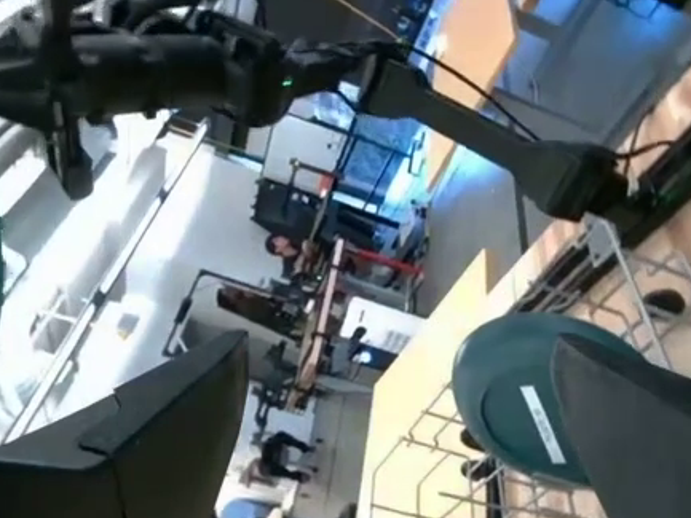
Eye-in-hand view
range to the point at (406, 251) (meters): 4.57
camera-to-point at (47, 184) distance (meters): 3.54
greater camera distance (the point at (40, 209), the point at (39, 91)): point at (40, 209)
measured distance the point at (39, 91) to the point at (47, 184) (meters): 3.68
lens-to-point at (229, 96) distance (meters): 0.44
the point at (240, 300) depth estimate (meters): 4.36
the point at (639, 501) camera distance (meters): 0.08
